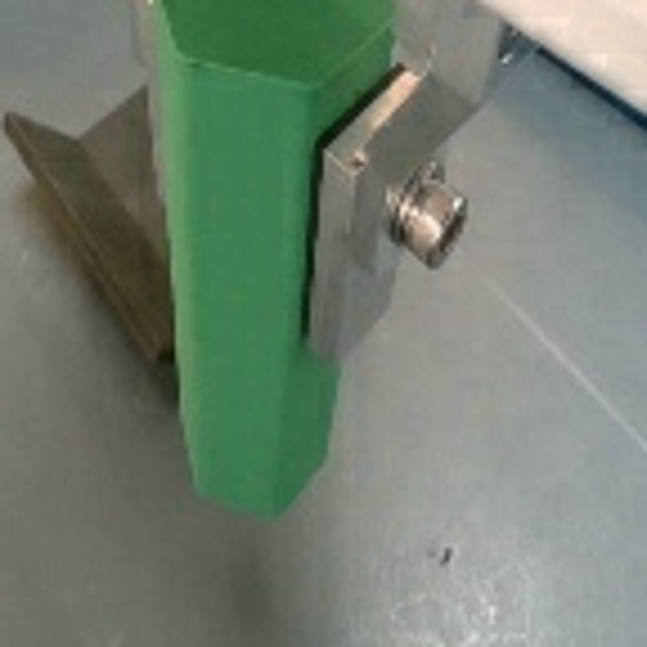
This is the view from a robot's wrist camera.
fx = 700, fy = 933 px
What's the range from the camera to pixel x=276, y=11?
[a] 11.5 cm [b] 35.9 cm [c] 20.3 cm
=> a
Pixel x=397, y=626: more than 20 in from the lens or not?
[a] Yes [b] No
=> b
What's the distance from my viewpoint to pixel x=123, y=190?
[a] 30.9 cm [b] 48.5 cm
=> a
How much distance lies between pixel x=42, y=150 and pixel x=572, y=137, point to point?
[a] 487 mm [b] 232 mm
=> b
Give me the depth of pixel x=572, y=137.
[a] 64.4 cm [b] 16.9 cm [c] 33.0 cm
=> c
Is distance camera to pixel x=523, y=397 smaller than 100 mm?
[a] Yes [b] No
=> b
